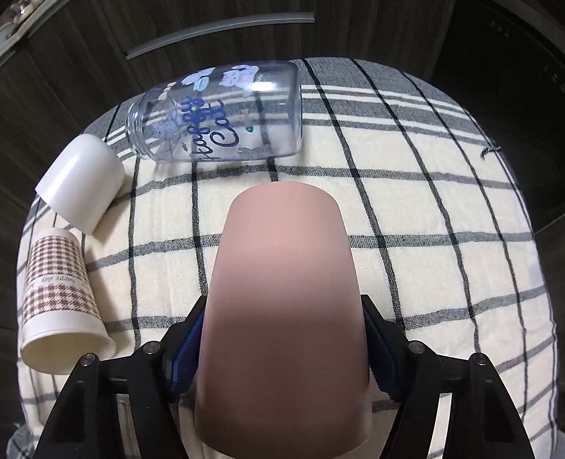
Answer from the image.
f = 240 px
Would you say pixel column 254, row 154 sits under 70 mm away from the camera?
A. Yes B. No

B. No

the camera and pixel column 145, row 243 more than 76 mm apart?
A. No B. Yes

B. Yes

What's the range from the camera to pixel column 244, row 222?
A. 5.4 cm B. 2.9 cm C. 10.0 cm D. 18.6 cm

C. 10.0 cm

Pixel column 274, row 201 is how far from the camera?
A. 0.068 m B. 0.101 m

B. 0.101 m

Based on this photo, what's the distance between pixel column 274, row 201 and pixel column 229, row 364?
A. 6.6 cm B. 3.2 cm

A. 6.6 cm

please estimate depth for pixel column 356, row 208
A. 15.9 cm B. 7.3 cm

A. 15.9 cm

